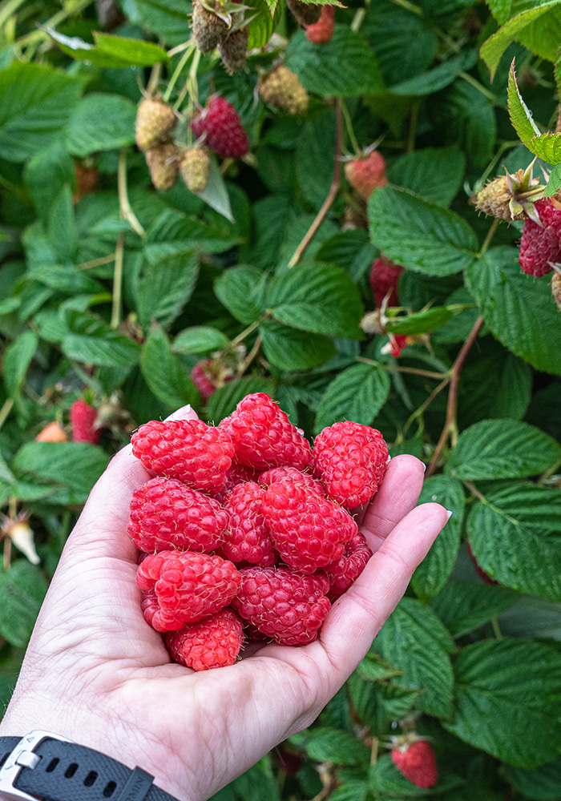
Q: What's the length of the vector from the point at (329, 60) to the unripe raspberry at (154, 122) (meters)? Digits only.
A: 0.063
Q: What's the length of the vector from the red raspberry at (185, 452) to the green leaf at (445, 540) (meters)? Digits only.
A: 0.085
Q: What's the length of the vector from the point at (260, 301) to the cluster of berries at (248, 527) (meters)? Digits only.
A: 0.095
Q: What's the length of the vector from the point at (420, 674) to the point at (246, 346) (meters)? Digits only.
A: 0.128
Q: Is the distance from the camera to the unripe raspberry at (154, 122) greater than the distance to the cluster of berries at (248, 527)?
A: Yes
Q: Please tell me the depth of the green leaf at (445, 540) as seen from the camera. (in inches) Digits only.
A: 10.3
